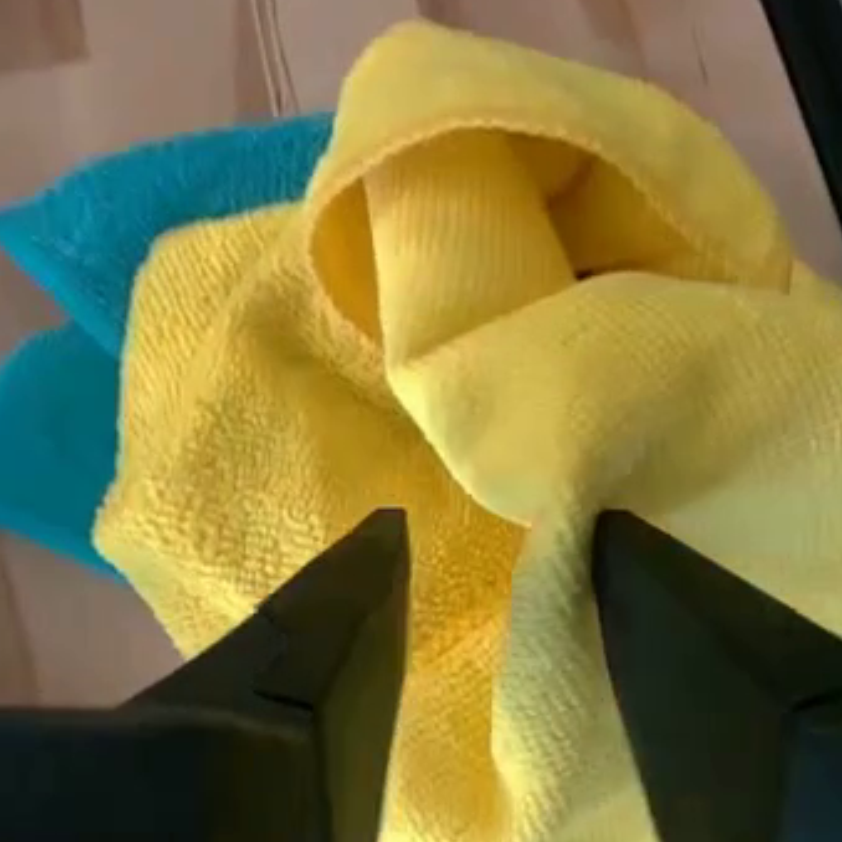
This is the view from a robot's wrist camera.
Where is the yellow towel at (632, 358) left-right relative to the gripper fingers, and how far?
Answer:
Right: 1.6 cm.
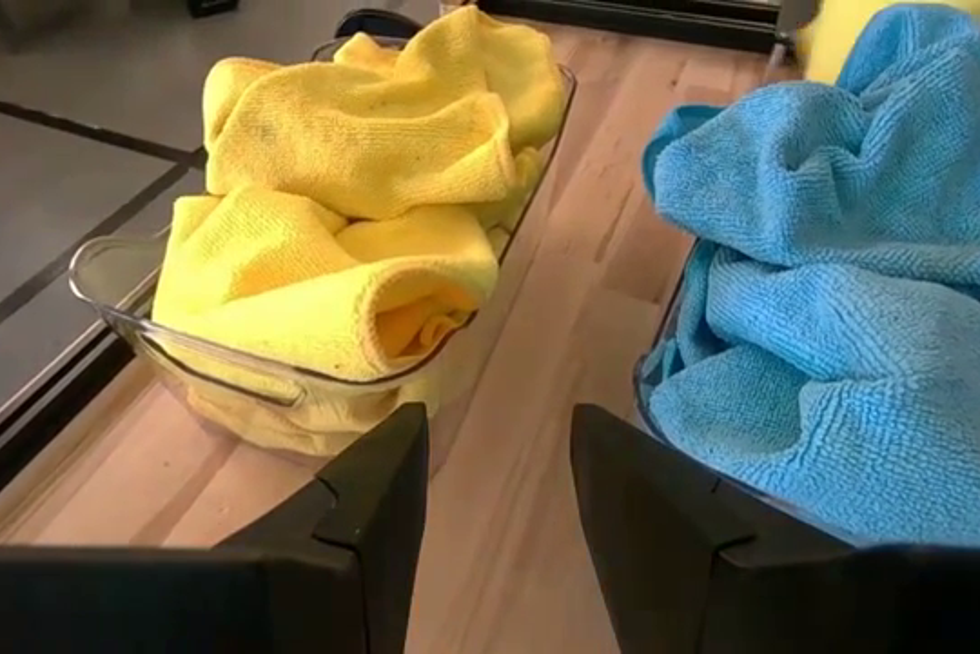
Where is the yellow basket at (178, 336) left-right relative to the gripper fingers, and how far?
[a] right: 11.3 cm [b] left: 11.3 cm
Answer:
[b] left: 11.3 cm
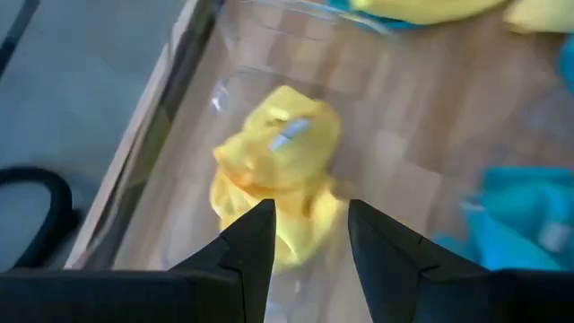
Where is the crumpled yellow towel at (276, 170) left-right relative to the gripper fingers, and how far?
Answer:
Left: 2.0 cm.
